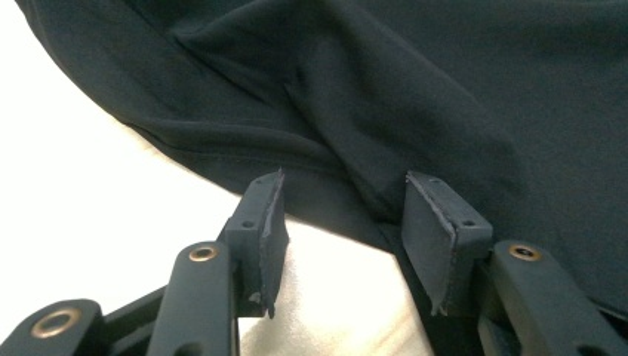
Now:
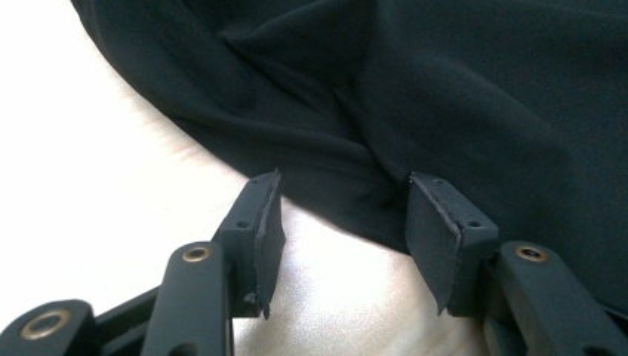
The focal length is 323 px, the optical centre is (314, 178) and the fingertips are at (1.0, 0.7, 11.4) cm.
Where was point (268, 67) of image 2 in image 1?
[220, 64]
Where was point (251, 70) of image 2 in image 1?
[202, 68]
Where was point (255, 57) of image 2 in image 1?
[206, 54]
